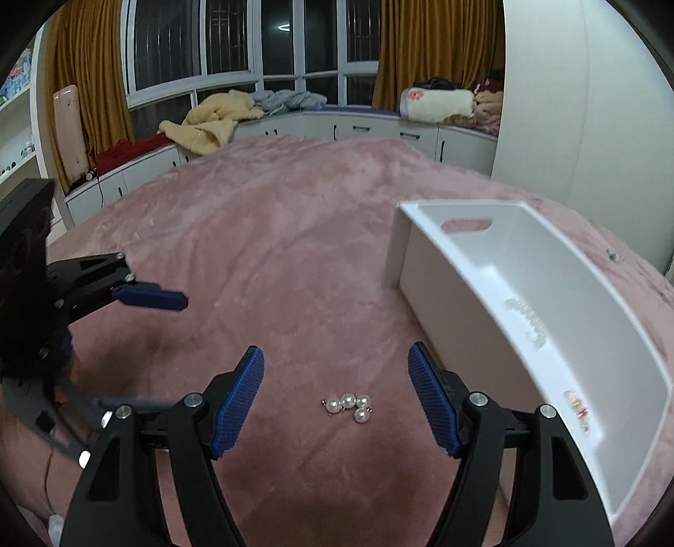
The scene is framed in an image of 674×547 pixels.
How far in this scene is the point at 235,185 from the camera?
53.5 cm

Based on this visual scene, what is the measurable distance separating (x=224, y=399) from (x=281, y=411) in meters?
0.112

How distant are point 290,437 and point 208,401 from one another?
0.112m

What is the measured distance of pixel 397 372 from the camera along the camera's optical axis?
20.4 cm

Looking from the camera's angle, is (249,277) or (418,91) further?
(418,91)

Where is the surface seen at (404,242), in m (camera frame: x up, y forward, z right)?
(0.034, 0.226, 0.061)

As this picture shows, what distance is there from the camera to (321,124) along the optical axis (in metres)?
1.702

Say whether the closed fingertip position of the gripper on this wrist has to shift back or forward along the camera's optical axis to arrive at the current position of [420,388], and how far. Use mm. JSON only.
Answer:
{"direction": "back", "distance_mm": 33}

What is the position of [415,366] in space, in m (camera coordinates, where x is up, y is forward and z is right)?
(-0.038, 0.105, 0.034)

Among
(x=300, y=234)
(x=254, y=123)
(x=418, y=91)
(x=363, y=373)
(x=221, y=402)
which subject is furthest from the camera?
(x=254, y=123)

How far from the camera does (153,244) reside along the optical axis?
0.361 metres

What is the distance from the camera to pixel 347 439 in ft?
0.532

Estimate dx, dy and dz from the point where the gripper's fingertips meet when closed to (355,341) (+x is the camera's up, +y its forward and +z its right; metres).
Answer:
(-0.017, 0.093, 0.015)

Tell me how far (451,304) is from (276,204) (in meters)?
0.269

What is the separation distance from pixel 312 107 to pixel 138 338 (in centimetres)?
204.4

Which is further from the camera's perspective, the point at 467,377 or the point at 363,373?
the point at 363,373

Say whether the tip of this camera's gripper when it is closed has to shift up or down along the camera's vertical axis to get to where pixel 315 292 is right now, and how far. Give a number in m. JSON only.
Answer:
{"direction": "up", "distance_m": 0.024}

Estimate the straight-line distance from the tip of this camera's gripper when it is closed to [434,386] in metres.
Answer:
0.058

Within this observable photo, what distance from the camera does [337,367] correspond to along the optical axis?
20.2cm

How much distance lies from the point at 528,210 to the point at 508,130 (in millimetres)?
939

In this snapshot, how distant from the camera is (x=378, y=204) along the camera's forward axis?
1.274 ft

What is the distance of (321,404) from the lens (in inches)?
7.07

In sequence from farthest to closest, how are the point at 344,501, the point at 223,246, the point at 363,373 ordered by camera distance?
1. the point at 223,246
2. the point at 363,373
3. the point at 344,501

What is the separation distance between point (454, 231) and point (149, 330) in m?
0.343

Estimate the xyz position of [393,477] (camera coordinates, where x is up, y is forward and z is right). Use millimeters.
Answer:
(-139, 139, 39)

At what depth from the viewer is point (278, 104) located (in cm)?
161.2
